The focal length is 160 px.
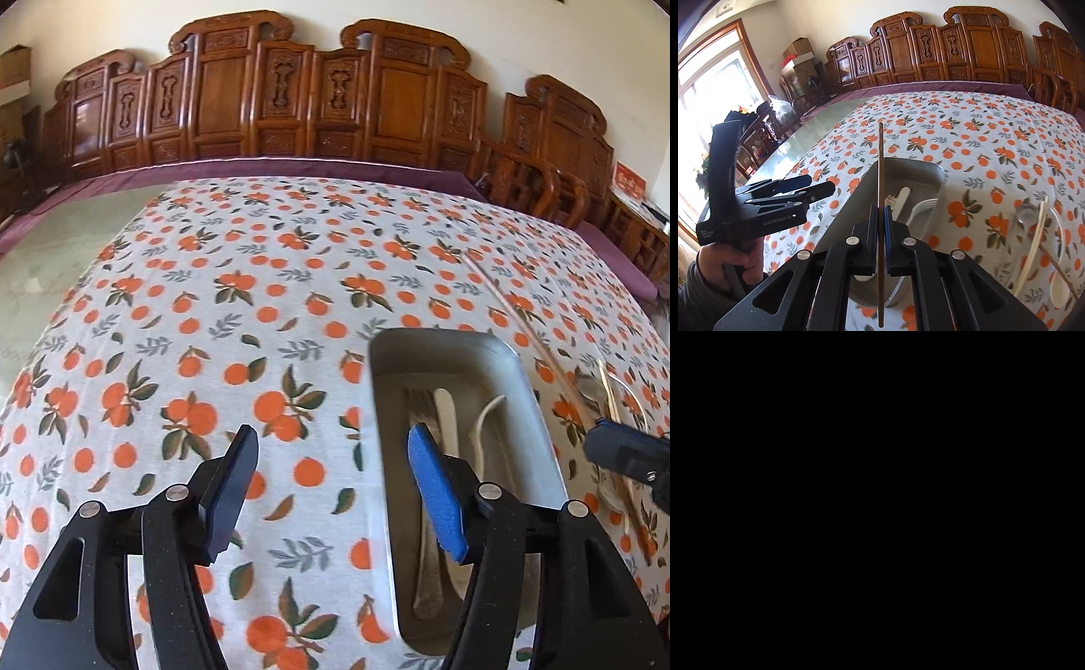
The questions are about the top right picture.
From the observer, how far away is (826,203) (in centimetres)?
31.1

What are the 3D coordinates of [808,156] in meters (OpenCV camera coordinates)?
(-0.246, -0.052, 0.496)

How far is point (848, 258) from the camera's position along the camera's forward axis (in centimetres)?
6.8

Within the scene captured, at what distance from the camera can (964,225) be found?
0.193 metres

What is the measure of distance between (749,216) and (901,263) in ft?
0.390

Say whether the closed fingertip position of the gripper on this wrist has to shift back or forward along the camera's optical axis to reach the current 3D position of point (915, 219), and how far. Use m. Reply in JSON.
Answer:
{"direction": "forward", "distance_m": 0.097}

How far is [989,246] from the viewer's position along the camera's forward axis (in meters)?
0.156

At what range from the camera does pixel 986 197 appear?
0.675 feet

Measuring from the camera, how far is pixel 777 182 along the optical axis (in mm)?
187

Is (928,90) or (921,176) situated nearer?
(921,176)

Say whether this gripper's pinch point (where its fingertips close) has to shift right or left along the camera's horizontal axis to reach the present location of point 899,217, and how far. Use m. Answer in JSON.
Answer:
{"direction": "right", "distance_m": 0.027}

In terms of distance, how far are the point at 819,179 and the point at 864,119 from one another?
0.961 feet

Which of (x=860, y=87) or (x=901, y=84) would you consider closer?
(x=901, y=84)

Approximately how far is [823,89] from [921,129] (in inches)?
69.00

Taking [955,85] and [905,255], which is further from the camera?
[955,85]

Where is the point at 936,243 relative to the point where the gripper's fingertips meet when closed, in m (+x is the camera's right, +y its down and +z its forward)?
(0.077, 0.061, 0.061)

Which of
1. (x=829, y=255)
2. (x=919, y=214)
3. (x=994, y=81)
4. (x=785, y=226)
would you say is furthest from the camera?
(x=994, y=81)

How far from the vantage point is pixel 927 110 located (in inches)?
18.19

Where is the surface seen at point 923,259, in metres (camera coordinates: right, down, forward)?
(0.020, 0.042, 0.064)

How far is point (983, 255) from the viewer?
15.1 centimetres

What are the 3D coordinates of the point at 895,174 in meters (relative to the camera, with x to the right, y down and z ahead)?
(0.026, 0.005, 0.284)

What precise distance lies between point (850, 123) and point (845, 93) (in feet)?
4.178

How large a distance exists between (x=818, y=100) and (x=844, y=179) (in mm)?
1704

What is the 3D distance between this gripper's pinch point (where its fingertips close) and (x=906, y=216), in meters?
0.116

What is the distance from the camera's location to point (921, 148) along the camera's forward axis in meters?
0.338

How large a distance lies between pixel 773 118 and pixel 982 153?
149.7 cm

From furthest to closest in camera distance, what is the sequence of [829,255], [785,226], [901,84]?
[901,84] → [785,226] → [829,255]
